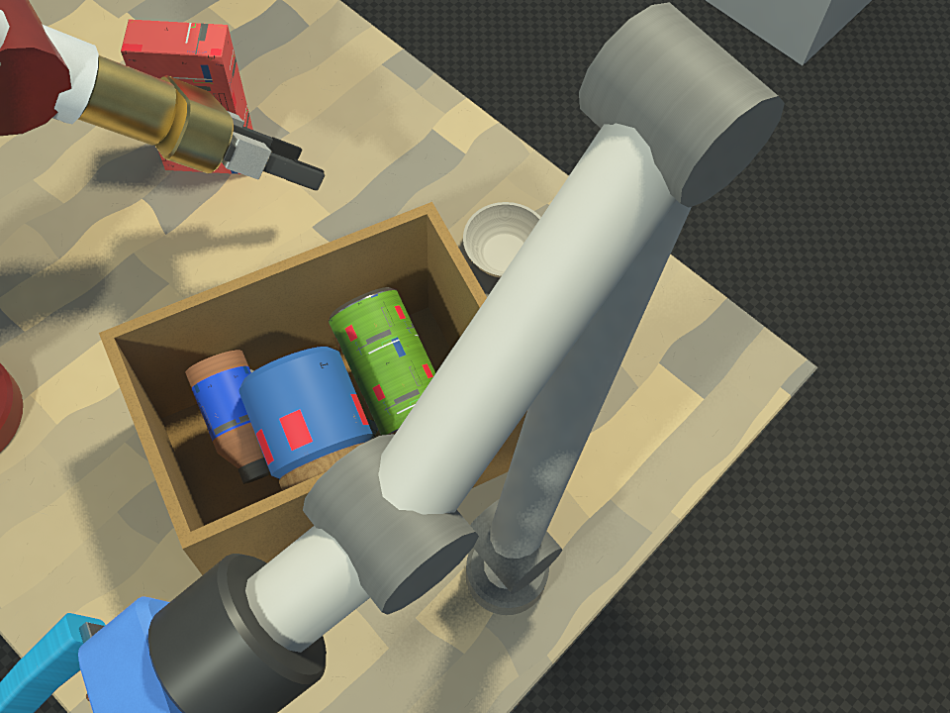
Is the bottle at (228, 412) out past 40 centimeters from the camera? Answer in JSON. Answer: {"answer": true}
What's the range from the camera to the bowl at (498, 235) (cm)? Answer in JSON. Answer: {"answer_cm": 112.5}
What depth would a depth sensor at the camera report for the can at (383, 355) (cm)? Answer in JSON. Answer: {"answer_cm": 91.4}
